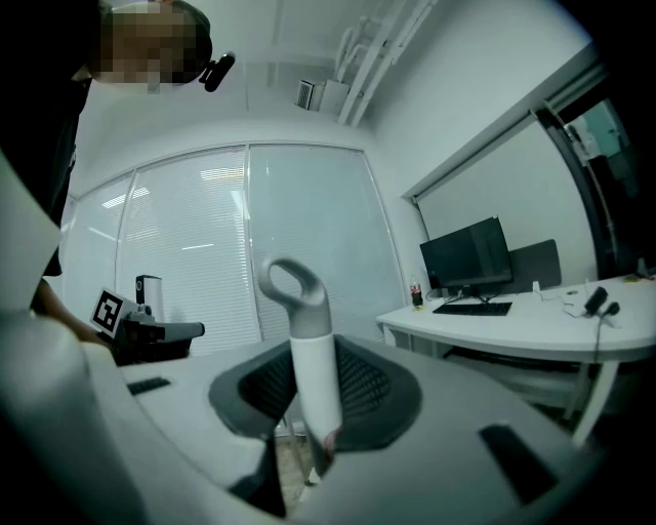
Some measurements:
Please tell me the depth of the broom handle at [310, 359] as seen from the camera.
2.9 inches
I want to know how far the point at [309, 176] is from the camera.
46.6 inches
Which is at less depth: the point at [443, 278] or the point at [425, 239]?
the point at [443, 278]
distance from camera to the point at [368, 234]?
48.2 inches
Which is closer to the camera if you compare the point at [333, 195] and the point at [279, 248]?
the point at [279, 248]
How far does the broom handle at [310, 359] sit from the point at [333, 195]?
50.8 inches
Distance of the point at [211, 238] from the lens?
35.5 inches
